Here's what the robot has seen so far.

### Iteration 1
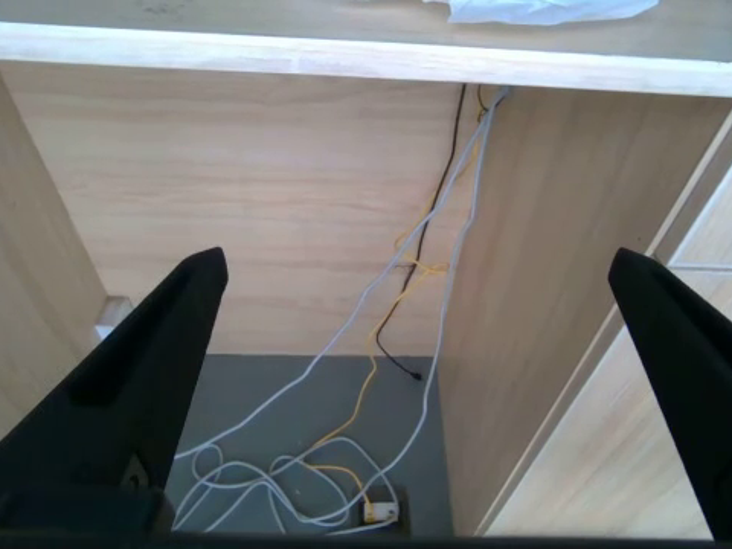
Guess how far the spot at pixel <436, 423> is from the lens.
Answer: Depth: 1106 millimeters.

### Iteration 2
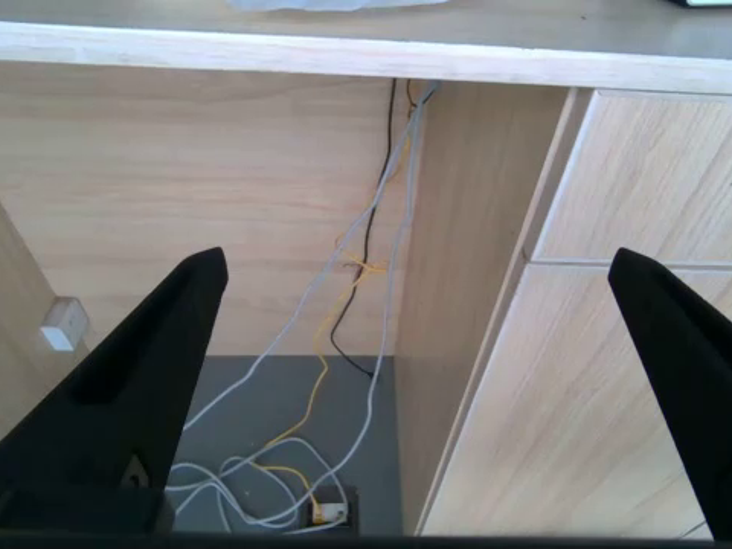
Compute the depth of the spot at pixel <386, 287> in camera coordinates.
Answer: The spot at pixel <386, 287> sits about 1040 millimeters away.
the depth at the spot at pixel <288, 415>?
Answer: Around 1106 millimeters.
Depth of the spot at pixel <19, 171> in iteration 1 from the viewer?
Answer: Around 788 millimeters.
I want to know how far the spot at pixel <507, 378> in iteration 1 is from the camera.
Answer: It's roughly 687 millimeters from the lens.
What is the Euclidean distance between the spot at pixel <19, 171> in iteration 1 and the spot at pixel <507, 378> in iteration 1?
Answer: Looks like 791 millimeters.
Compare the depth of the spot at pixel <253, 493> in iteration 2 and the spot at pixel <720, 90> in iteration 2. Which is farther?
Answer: The spot at pixel <253, 493> in iteration 2.
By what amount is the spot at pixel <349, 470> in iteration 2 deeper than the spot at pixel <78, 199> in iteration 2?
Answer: It's 144 millimeters deeper.
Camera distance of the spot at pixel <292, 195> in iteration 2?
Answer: Its depth is about 890 millimeters.
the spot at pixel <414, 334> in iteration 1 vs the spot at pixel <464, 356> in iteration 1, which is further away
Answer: The spot at pixel <414, 334> in iteration 1 is the more distant one.
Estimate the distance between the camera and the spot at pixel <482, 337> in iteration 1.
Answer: Somewhere near 813 millimeters.
